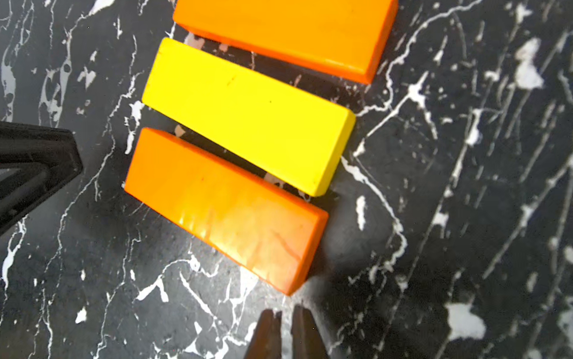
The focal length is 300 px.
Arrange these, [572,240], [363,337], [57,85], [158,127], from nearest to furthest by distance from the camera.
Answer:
[572,240] < [363,337] < [158,127] < [57,85]

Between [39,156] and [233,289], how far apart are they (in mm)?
100

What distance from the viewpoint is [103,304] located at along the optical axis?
15.9cm

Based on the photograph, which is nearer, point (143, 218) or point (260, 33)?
point (260, 33)

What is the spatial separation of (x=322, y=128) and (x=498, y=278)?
2.69 inches

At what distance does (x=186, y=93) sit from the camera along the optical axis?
11.9 centimetres

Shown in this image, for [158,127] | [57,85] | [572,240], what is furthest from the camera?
[57,85]

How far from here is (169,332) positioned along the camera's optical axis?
14.1cm

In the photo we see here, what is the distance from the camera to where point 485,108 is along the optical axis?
0.093 metres

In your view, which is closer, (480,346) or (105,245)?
(480,346)

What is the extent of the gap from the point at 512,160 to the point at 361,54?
0.056 m

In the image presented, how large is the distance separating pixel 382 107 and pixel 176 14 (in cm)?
9.4

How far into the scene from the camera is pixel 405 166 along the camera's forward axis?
10.3 cm

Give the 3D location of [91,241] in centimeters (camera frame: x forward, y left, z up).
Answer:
(16.3, 10.5, -3.0)

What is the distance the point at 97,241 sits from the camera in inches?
6.36

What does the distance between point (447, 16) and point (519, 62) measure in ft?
0.086

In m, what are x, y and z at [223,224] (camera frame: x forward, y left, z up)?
(0.112, 0.023, -0.015)

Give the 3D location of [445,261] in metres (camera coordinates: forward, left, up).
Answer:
(0.098, -0.051, -0.024)

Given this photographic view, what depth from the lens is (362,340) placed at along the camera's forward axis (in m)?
0.108

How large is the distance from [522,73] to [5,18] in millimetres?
306

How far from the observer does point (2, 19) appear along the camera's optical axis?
0.205 meters

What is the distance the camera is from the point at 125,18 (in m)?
0.156

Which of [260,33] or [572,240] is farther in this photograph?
[260,33]
